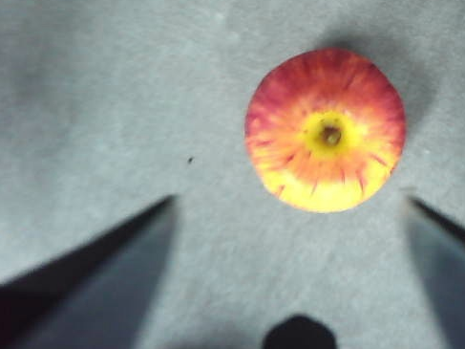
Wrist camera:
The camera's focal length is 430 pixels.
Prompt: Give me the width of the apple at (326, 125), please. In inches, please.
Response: 2.7in

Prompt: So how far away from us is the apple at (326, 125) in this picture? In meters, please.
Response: 0.177m

